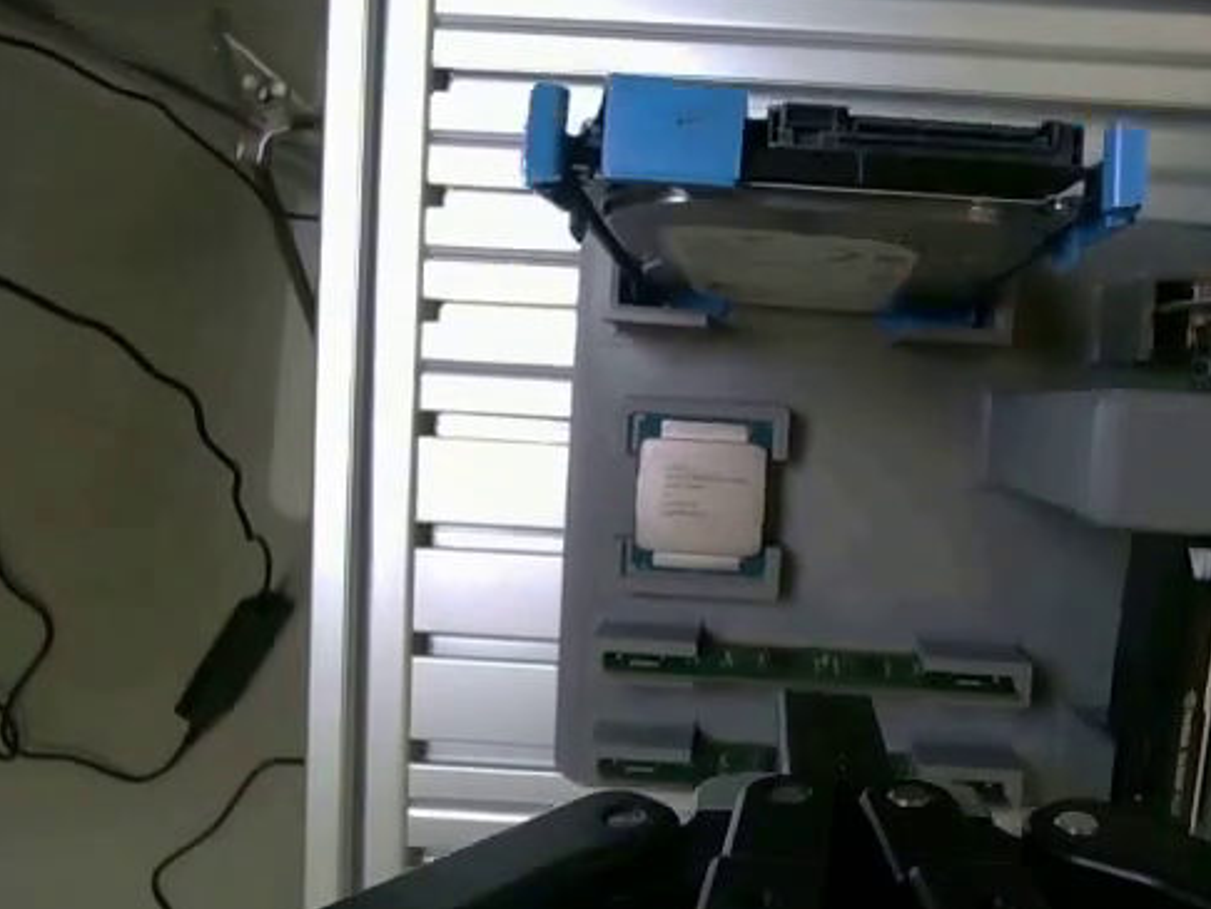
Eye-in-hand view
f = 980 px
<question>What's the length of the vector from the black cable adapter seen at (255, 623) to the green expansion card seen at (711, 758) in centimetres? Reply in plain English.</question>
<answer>About 108.6 centimeters, straight-line.</answer>
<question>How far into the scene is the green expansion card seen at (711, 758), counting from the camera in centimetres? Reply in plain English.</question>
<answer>Close to 33.9 centimeters.</answer>
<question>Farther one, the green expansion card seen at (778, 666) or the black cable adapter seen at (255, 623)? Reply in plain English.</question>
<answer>The black cable adapter is the more distant one.</answer>
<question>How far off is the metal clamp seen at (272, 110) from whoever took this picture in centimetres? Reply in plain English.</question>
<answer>I'd say 85.5 centimeters.</answer>
